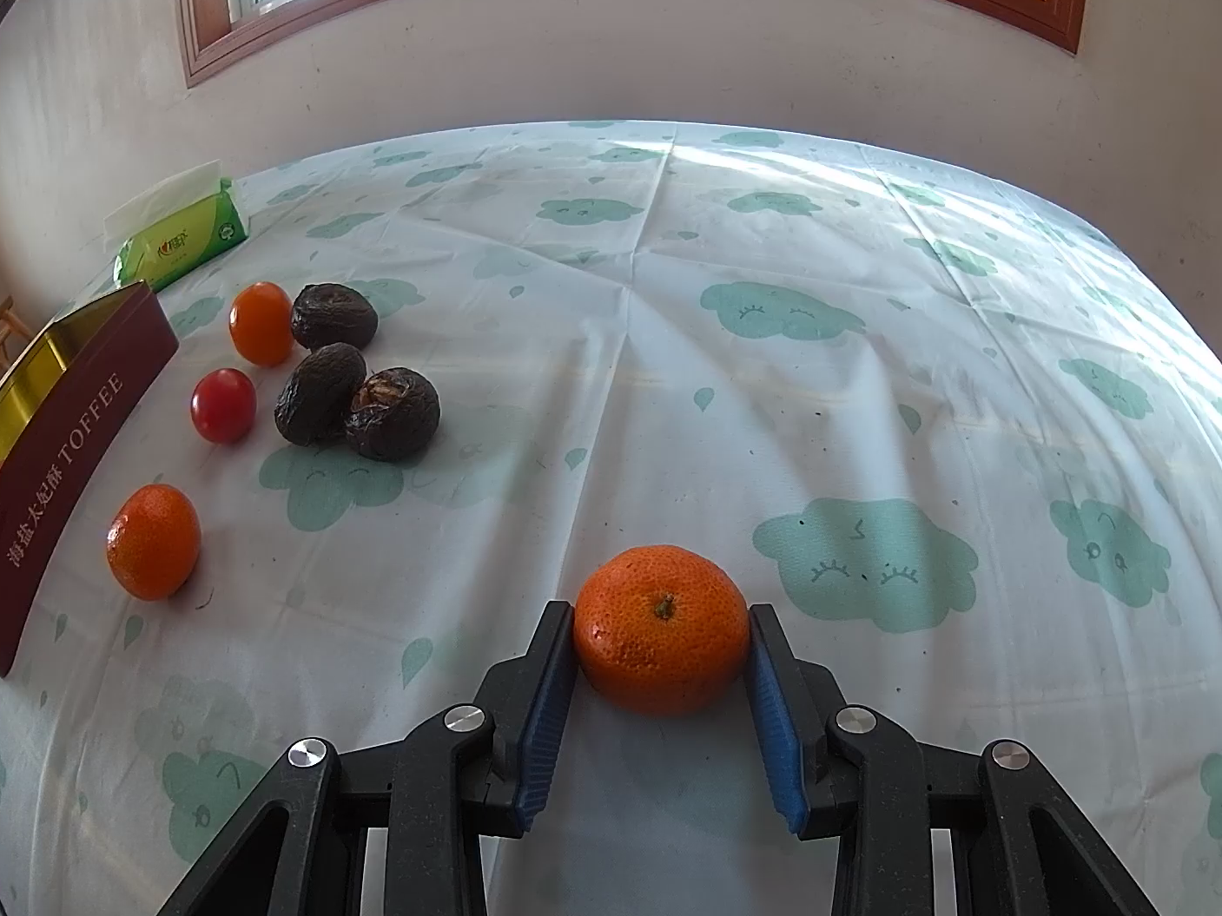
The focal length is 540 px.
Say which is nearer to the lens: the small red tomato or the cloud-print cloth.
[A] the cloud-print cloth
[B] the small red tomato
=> B
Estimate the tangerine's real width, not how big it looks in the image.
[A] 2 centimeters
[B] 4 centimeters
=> B
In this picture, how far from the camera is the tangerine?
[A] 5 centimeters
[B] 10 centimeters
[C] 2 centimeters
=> B
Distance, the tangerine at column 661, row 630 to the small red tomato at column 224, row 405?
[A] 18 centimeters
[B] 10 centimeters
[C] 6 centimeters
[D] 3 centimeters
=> A
